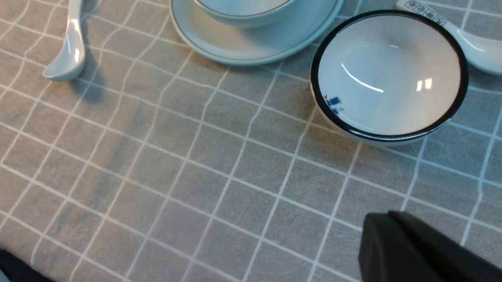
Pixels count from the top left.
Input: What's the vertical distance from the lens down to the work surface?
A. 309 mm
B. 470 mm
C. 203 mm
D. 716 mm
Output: A
